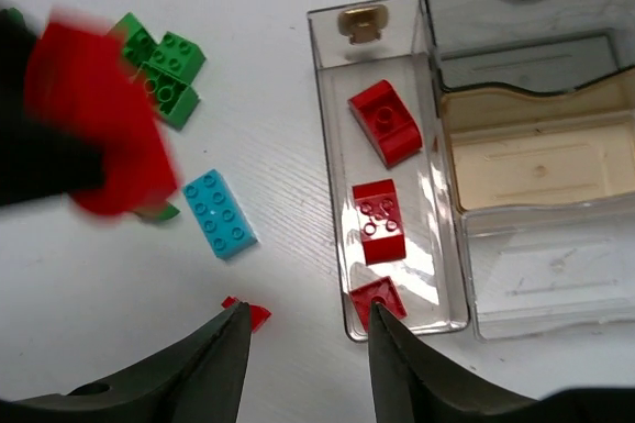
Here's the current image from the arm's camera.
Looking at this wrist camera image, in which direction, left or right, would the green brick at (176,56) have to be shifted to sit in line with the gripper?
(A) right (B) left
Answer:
(A) right
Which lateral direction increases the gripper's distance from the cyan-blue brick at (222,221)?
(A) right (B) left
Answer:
(A) right
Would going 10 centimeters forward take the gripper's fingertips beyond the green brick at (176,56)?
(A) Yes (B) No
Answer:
(B) No
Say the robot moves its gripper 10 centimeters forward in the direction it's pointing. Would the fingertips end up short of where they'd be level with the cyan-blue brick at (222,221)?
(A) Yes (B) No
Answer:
(A) Yes
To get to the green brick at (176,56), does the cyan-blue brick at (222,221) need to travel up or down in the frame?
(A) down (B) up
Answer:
(B) up
